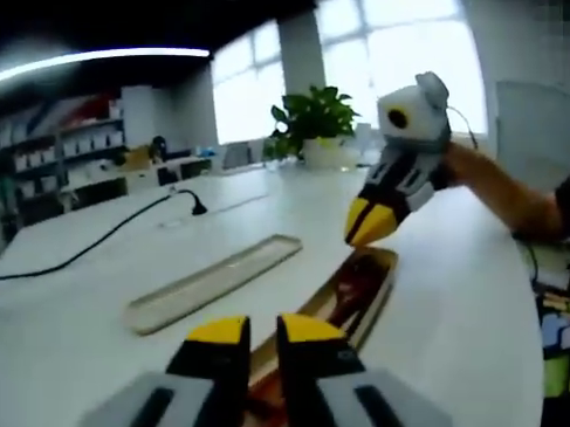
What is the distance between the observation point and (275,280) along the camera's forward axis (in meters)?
0.260

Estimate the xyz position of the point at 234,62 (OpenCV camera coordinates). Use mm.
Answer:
(-788, -2491, 3429)

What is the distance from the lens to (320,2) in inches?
85.42

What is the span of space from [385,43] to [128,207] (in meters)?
2.681

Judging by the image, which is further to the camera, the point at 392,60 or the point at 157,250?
the point at 392,60

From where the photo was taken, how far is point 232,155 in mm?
3232

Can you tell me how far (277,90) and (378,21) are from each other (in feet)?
5.537

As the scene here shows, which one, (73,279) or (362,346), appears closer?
(362,346)

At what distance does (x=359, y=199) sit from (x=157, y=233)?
36.8 centimetres

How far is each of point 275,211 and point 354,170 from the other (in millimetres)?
556

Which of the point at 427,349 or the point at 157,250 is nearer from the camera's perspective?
the point at 427,349

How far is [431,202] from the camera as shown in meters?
0.468

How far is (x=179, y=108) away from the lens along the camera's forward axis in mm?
4853

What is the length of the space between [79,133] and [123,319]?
4.871 meters

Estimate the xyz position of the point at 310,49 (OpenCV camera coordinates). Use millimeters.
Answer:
(358, -2010, 2525)

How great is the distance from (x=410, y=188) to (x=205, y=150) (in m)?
3.547

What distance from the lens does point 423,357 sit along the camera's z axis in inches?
5.28

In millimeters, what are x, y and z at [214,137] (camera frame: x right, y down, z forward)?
(-1282, -1405, 4234)

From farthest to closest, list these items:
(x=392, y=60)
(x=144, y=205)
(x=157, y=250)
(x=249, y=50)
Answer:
(x=249, y=50), (x=392, y=60), (x=144, y=205), (x=157, y=250)

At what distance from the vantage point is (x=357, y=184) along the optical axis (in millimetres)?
682

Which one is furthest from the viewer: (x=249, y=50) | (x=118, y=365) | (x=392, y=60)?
(x=249, y=50)

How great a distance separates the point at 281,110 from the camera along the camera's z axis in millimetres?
1041

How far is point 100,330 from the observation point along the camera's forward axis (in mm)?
166
